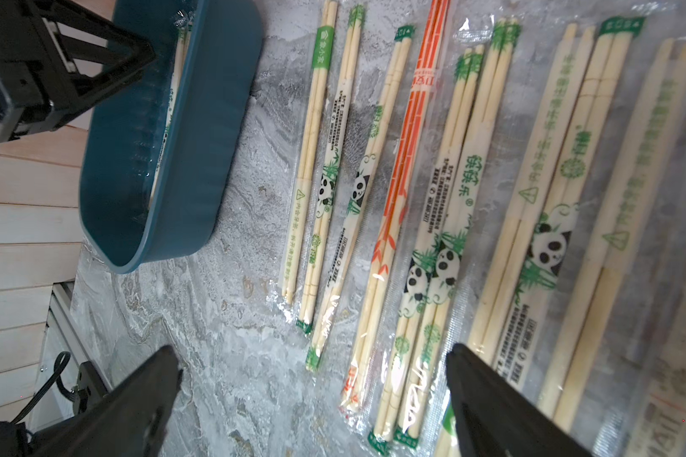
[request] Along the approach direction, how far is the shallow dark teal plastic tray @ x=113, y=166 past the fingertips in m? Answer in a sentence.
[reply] The shallow dark teal plastic tray is 0.222 metres ahead.
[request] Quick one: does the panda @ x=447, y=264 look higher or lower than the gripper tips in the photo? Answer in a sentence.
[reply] In the photo, the panda @ x=447, y=264 appears higher than the gripper tips.
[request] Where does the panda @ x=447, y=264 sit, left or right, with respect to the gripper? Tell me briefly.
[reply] From what I can see, right.
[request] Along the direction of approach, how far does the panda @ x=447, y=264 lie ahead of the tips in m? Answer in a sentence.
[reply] It's 0.051 metres.
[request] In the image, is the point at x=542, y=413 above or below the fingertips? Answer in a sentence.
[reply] In the image, the point at x=542, y=413 is below the fingertips.
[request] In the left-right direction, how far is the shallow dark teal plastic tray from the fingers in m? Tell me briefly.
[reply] Approximately 0.220 metres left.
